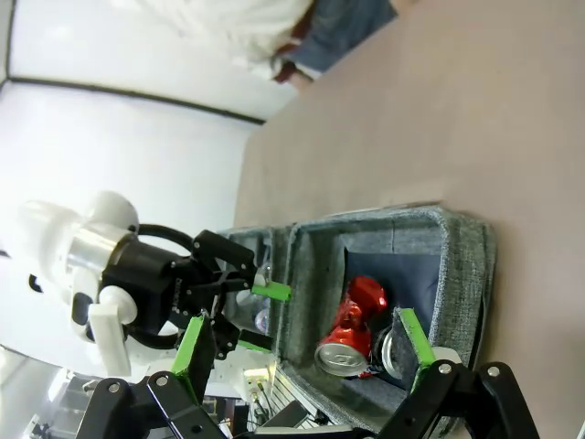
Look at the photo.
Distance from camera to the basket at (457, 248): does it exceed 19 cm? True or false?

True

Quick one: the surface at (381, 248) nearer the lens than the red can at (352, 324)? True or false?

False

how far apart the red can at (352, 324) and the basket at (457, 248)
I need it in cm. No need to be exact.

16 cm

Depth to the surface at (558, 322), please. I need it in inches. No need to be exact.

8 in

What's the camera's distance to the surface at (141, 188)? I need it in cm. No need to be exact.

140 cm

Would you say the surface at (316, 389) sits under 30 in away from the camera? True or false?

True

